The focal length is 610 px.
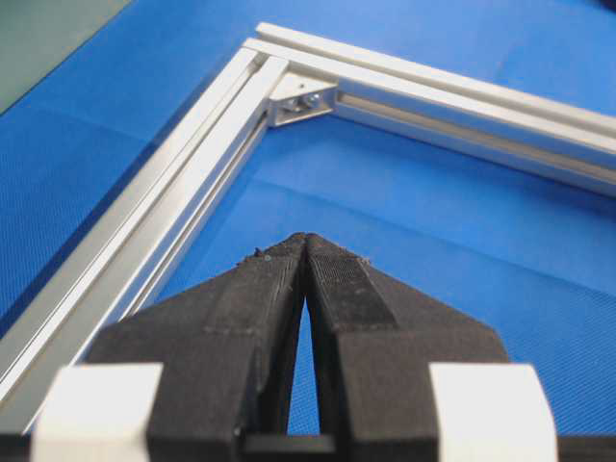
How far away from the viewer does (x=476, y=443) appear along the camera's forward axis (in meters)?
0.061

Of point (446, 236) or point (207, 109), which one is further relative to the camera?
point (207, 109)

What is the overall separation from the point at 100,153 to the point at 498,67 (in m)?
0.254

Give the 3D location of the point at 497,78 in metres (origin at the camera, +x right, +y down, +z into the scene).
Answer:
(0.127, -0.095, 0.389)

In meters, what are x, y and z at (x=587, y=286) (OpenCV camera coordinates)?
(0.133, 0.027, 0.279)

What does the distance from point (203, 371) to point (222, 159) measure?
241mm

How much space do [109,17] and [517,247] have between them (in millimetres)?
306

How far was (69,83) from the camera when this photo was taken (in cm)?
36.6

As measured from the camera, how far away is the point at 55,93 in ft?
1.175

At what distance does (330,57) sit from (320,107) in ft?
0.112

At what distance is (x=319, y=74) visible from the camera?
1.142 feet

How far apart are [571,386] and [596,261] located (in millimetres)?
72

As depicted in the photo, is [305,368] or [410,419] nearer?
[410,419]

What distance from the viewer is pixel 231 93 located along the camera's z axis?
1.125 ft

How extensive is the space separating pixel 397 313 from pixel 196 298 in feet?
0.100

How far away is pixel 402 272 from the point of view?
28.0cm

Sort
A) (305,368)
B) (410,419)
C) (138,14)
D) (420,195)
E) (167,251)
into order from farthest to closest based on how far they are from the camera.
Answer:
1. (138,14)
2. (420,195)
3. (167,251)
4. (305,368)
5. (410,419)

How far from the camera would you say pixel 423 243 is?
29.2 cm

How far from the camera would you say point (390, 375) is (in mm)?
68

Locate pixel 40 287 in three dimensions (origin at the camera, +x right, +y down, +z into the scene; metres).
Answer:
(-0.112, 0.026, 0.268)

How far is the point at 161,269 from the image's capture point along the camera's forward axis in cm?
26.8

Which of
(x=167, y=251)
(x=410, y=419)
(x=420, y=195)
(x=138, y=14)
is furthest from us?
(x=138, y=14)

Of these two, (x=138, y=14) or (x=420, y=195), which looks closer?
(x=420, y=195)
